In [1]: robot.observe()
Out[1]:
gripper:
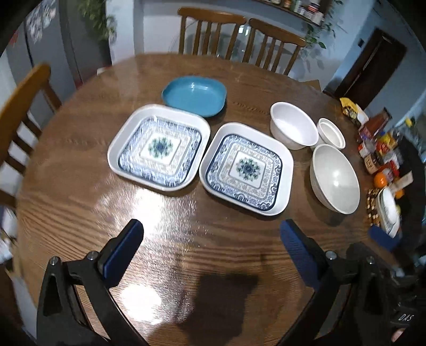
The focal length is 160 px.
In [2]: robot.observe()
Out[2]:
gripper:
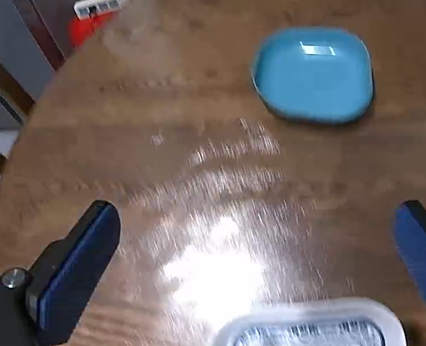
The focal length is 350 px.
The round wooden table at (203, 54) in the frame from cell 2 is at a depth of 0.43 meters.
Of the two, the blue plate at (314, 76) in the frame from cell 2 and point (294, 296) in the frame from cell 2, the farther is the blue plate at (314, 76) in the frame from cell 2.
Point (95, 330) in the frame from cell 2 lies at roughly 0.29 meters from the camera.
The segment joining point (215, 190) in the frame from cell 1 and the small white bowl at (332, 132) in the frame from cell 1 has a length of 0.31 meters.
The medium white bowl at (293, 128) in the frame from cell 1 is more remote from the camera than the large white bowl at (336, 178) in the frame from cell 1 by 0.05 meters.
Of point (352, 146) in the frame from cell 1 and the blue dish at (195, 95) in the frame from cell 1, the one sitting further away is point (352, 146) in the frame from cell 1.
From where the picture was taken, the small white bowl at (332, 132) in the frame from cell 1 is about 0.31 meters away.
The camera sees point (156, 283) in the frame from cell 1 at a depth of 0.17 meters.
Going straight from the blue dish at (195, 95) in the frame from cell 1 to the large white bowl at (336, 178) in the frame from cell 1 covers 0.36 meters.
